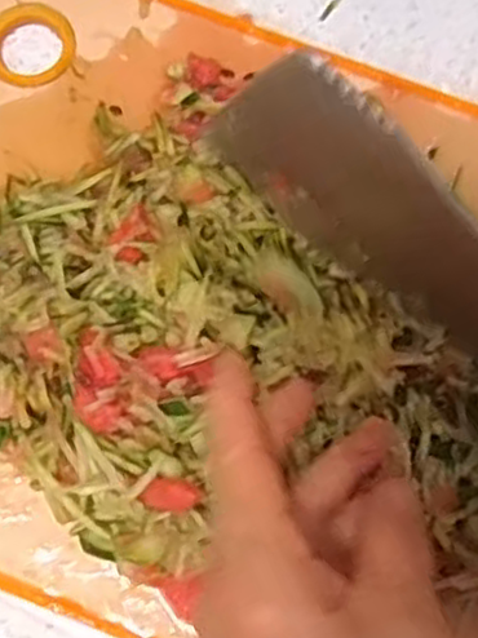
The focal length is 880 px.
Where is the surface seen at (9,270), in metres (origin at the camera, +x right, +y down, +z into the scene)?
(-0.097, -0.021, 0.371)

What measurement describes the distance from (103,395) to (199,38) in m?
0.18

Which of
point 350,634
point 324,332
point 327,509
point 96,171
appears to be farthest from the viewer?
point 96,171

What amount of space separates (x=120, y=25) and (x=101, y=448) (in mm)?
200

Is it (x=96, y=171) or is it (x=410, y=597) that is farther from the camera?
(x=96, y=171)

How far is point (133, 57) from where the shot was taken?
40.7 centimetres

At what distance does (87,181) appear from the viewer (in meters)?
0.38

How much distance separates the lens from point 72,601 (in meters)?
0.36

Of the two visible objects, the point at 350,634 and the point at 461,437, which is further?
the point at 461,437

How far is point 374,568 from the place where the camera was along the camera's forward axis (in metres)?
0.25

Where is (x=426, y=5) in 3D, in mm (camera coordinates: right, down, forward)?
(93, -155, 431)

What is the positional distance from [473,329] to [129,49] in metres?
0.22

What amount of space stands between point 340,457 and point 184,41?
0.22 m

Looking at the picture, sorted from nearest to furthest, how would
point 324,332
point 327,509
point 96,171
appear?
point 327,509
point 324,332
point 96,171

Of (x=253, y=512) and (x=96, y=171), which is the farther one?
(x=96, y=171)

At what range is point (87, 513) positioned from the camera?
350mm

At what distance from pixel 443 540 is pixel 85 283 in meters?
0.17

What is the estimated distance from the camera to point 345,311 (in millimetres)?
354

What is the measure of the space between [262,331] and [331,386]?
0.116 ft

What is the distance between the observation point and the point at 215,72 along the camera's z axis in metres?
0.40

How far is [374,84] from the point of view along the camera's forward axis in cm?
40.8

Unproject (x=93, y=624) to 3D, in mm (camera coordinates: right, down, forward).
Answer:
(-58, 122, 359)

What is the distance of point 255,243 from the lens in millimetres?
361
